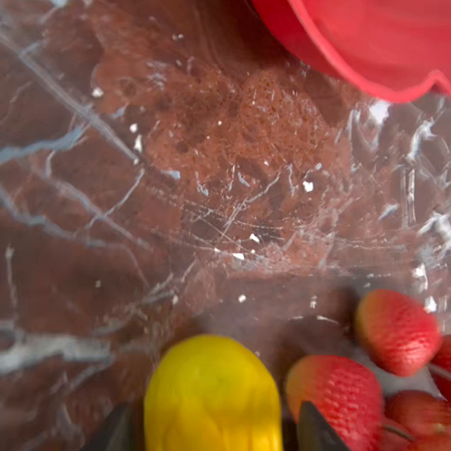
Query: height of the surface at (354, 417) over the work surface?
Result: ~3.2cm
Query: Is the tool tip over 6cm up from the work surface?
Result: no
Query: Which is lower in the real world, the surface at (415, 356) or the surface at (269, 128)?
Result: the surface at (269, 128)
